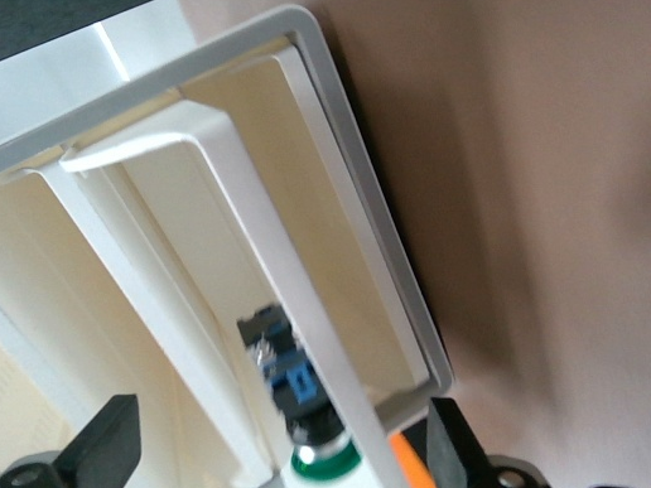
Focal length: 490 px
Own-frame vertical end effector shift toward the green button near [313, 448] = down
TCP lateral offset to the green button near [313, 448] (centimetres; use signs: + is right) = 1.0
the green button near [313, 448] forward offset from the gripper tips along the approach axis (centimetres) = 4.8
